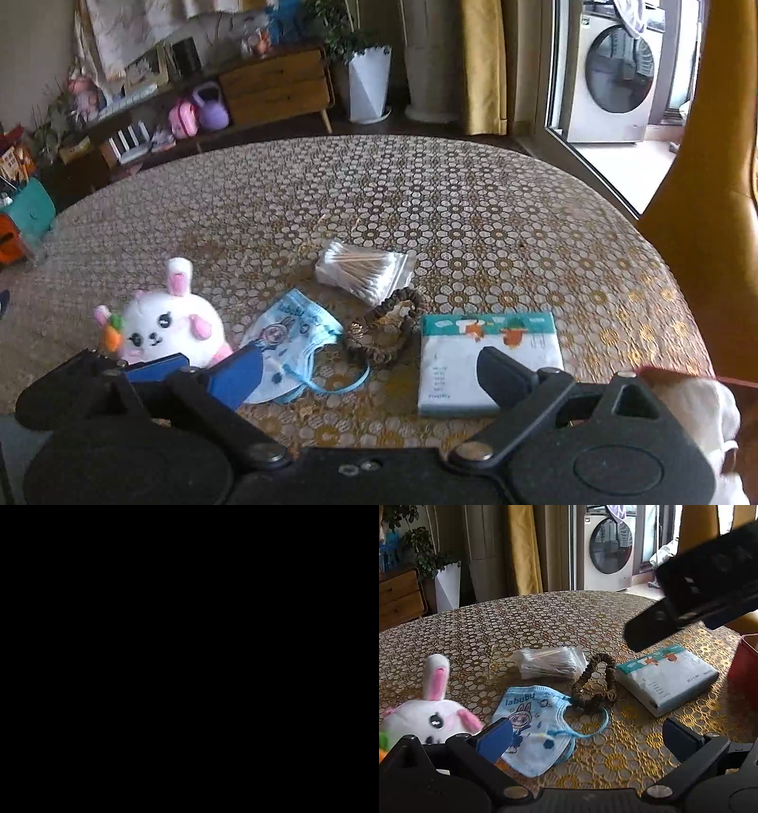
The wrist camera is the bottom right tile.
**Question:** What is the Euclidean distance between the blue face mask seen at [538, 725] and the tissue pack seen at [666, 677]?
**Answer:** 15.5 cm

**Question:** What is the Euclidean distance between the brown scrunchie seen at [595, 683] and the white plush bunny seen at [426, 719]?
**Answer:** 20.4 cm

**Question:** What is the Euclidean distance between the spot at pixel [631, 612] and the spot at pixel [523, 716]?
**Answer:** 32.6 cm

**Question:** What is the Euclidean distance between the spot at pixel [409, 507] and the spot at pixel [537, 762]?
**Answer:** 172.4 cm

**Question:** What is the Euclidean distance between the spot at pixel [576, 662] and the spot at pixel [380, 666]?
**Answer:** 36.1 cm

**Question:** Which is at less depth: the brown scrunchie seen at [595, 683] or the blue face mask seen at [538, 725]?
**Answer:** the blue face mask

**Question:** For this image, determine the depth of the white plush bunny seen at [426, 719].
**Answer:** 15.4 cm

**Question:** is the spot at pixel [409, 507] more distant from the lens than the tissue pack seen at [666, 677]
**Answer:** yes

